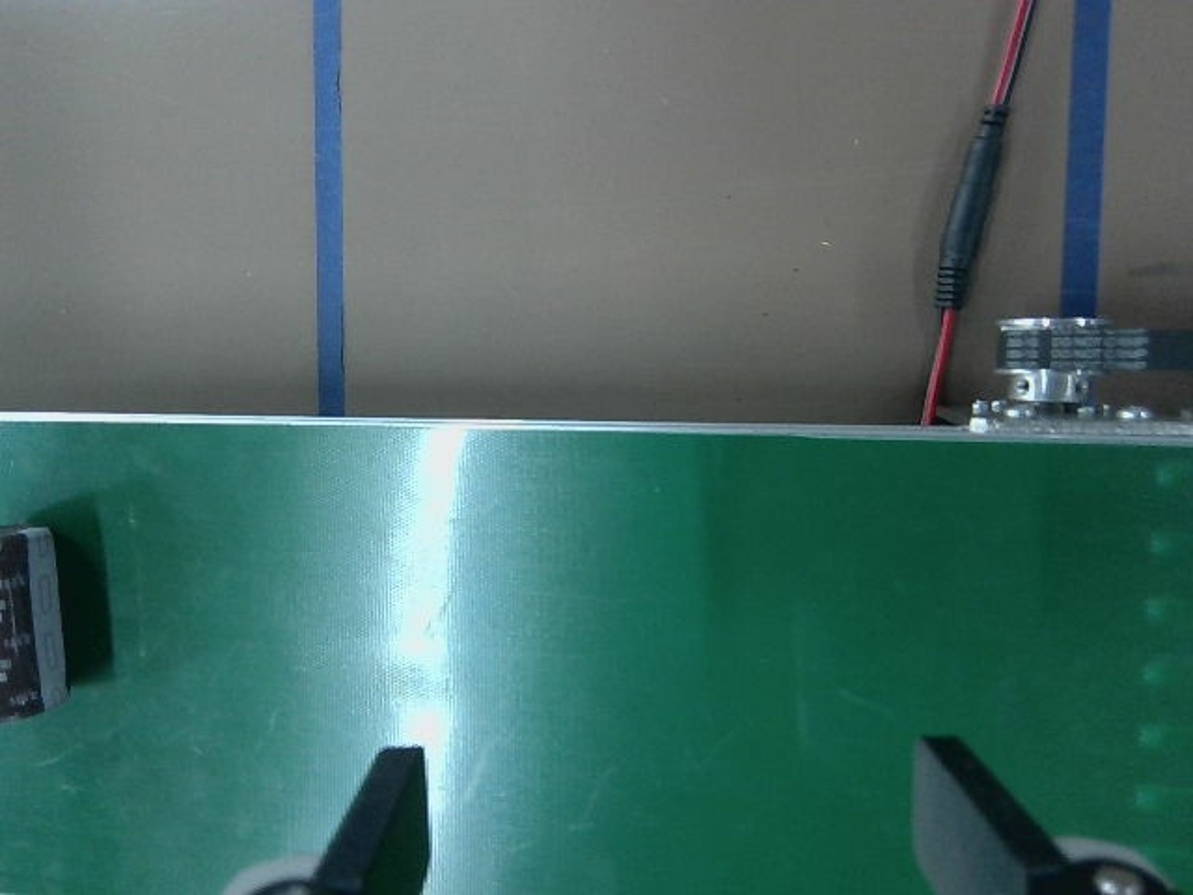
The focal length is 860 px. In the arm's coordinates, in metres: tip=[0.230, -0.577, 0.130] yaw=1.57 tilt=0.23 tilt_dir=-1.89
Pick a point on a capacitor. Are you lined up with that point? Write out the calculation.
Capacitor: pixel (30, 614)
Going straight down, the gripper lands at: (703, 664)
Error right in the image ~ -0.191 m
Error up in the image ~ 0.012 m
Image right, in the arm's axes = (cos(yaw), sin(yaw)) = (cos(1.57), sin(1.57)) = (0.001, 1.000)
Image up, in the arm's axes = (-sin(yaw), cos(yaw)) = (-1.000, 0.001)
Move = error right * image right + error up * image up = -0.191 * (0.001, 1.000) + 0.012 * (-1.000, 0.001) = (-0.012, -0.191) m
New position = tip + move = (0.230, -0.577) + (-0.012, -0.191) = (0.218, -0.768) m
Distance to move = sqrt((-0.012)**2 + (-0.191)**2) = 0.191 m
Lined up (within 0.02 m)? 0.191 >= 0.02, so no
